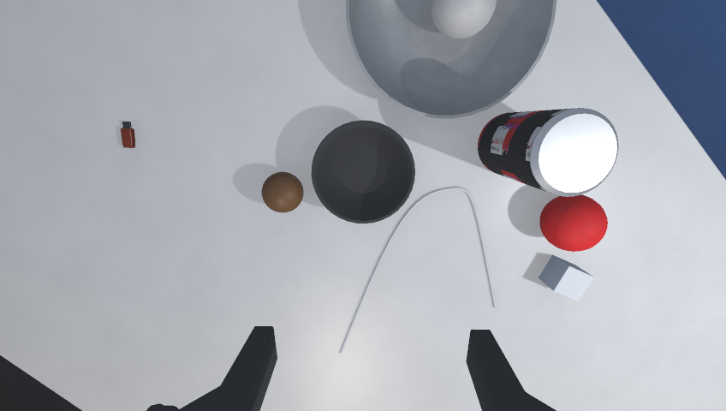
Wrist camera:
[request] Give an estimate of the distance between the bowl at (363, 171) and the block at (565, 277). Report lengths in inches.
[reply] 9.9
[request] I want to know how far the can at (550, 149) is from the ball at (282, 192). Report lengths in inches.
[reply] 9.2
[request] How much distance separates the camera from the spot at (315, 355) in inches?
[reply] 16.8
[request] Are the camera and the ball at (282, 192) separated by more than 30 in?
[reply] Nope.
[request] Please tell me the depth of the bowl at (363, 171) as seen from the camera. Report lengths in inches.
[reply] 14.4
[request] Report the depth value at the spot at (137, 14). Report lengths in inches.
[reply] 13.0
